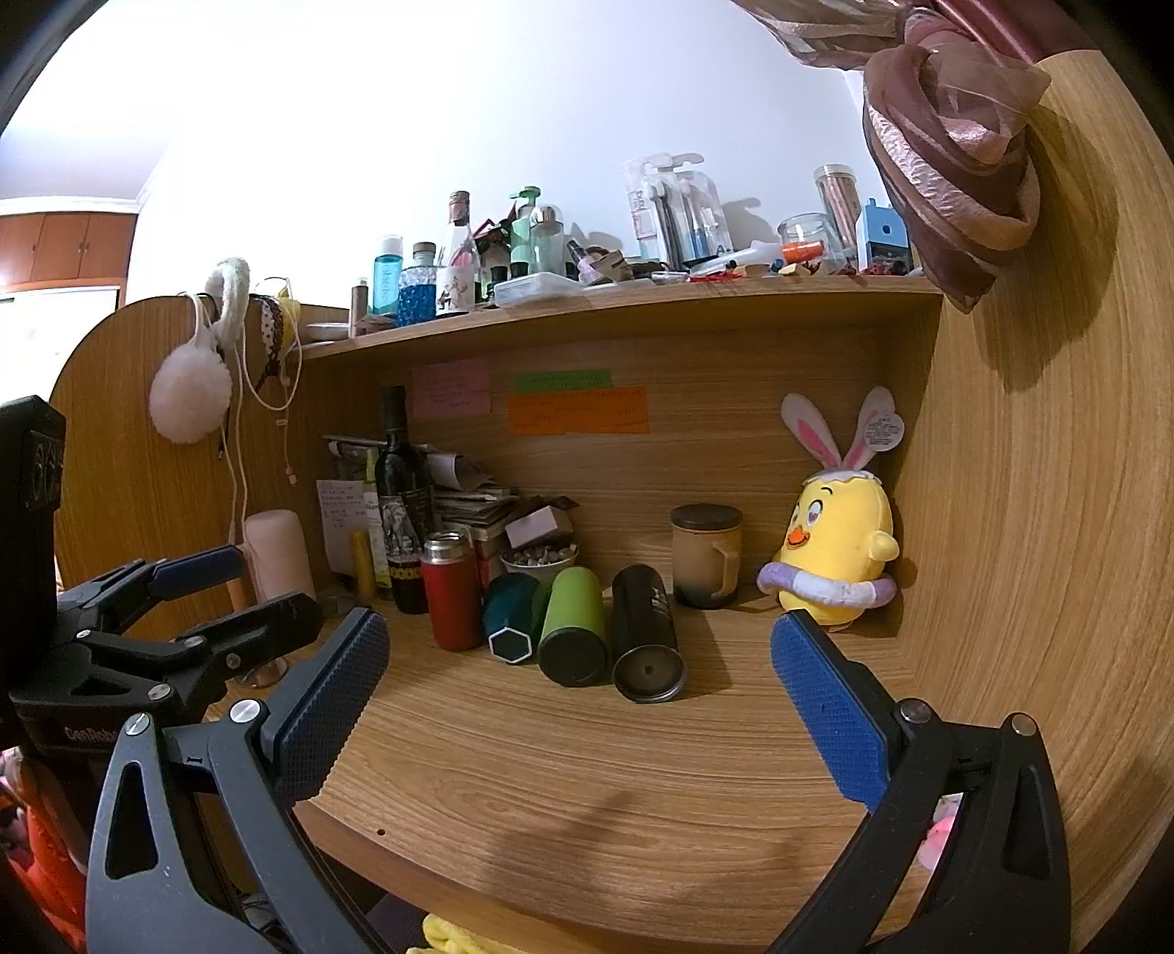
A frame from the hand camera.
From the image, the width of the green tumbler @ (572, 650) is estimated at 5.7 centimetres.
Going straight from the yellow chick plush @ (833, 555) to the black tumbler @ (650, 667) covers 22.1 centimetres.
In this image, the depth of the black tumbler @ (650, 667) is roughly 36.8 centimetres.
The camera sees the yellow chick plush @ (833, 555) at a depth of 40.7 centimetres.
From the viewpoint of this photo, the green tumbler @ (572, 650) is 39.3 centimetres away.
